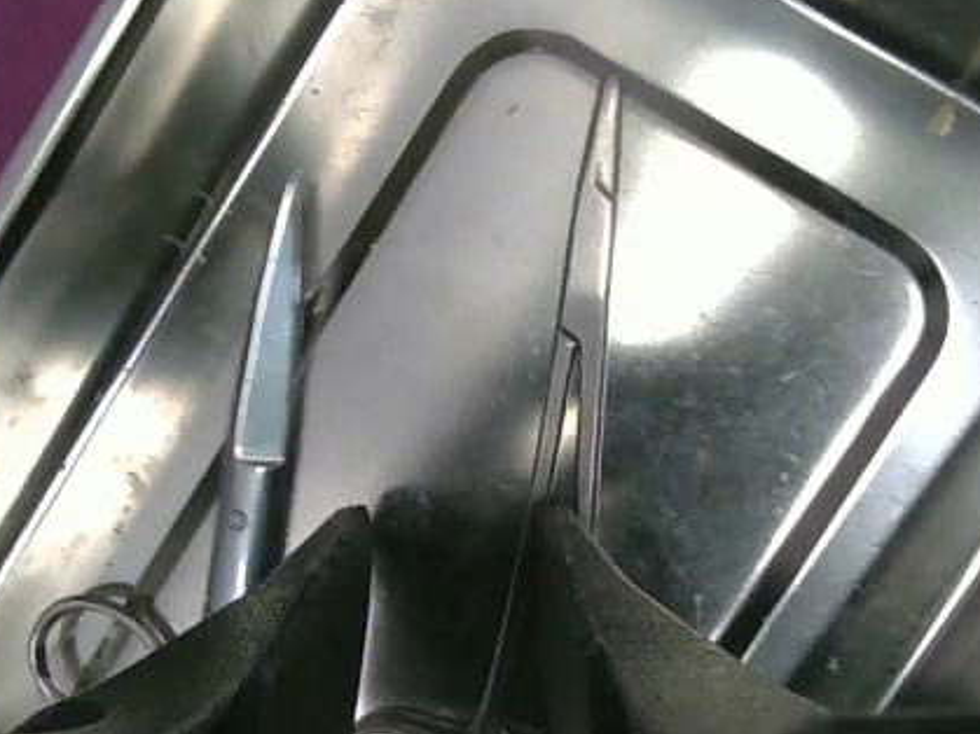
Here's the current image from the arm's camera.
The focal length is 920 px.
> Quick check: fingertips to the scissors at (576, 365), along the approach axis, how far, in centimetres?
about 2.2 centimetres
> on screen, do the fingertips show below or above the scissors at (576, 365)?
below
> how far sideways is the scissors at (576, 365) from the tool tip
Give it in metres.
right: 0.020 metres
